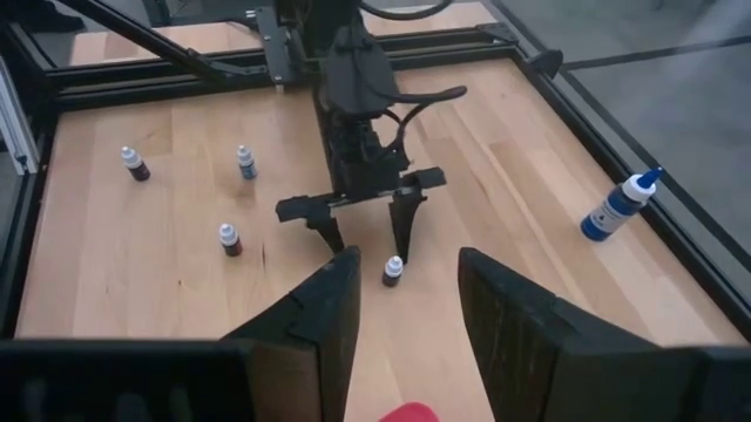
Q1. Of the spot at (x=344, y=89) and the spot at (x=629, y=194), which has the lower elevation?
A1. It's the spot at (x=629, y=194).

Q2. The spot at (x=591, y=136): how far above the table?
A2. Its height is 1.5cm.

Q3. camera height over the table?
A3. The camera is at 38.3cm.

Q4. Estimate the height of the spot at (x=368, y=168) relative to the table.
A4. It's 12.3cm up.

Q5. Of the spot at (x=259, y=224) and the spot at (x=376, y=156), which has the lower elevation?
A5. The spot at (x=259, y=224) is lower.

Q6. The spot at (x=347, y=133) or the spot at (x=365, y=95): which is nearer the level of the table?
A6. It's the spot at (x=347, y=133).

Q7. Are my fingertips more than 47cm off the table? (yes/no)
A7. No

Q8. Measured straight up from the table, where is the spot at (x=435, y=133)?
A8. It's 0.0cm up.

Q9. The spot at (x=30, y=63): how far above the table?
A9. Its height is 7.1cm.

